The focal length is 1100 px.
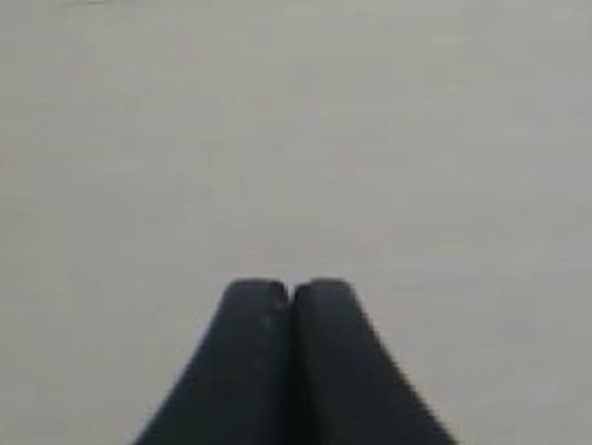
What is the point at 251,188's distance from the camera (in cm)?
43.4

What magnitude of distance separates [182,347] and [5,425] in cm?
5.9

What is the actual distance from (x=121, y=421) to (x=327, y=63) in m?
0.211

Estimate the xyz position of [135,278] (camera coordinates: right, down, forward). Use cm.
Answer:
(-5.7, 1.9, 39.9)

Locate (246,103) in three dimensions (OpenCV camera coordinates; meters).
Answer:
(-0.021, -0.051, 0.478)

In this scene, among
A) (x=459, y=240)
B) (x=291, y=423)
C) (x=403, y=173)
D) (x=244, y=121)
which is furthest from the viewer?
(x=244, y=121)

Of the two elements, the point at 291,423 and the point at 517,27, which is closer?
the point at 291,423

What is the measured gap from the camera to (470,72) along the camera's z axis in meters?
0.493

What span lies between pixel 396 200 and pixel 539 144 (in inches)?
2.72

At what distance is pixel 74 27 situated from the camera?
1.755ft

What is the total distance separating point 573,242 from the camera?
1.331 feet

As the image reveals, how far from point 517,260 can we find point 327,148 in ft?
0.311

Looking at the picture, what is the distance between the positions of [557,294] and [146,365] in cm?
14.1

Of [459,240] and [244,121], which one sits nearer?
[459,240]

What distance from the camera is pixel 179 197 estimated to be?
43.1 centimetres

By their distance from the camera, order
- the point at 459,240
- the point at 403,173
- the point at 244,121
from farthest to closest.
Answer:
the point at 244,121 → the point at 403,173 → the point at 459,240

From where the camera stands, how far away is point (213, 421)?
89mm

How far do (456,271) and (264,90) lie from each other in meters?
0.137

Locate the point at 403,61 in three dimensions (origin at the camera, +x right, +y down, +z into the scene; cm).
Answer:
(4.9, -7.3, 50.1)

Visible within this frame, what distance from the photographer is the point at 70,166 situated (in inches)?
17.70

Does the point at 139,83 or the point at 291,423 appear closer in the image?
the point at 291,423

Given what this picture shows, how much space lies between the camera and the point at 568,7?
0.533m

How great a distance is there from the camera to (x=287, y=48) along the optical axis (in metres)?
0.513
